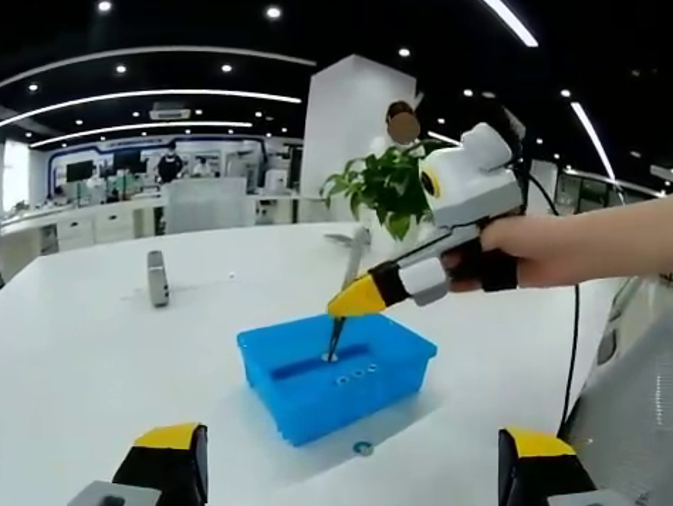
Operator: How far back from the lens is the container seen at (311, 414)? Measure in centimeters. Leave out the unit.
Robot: 20
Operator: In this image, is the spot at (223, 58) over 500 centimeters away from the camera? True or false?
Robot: false
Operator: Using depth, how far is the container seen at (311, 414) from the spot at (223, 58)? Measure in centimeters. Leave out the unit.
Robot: 429
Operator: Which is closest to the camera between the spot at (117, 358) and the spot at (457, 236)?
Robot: spot at (457, 236)
